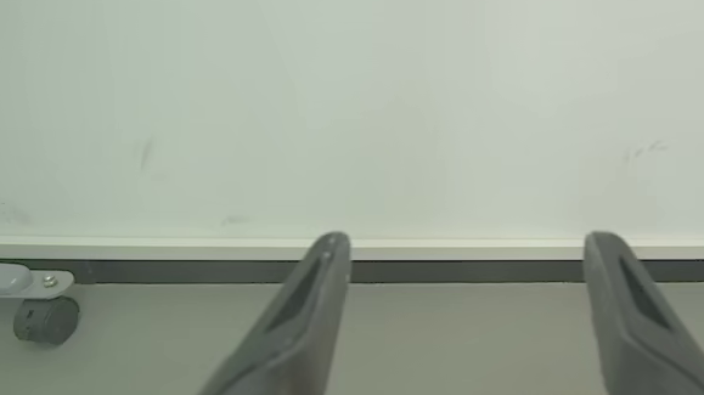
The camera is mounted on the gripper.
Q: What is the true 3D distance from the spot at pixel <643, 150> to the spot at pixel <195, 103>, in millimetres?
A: 499 millimeters
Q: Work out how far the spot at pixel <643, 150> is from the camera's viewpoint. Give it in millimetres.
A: 652 millimeters
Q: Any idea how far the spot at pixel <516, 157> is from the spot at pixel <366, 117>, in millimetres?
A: 176 millimeters
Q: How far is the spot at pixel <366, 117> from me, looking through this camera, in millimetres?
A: 656 millimeters
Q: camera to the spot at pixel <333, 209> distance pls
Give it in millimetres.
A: 722 millimeters
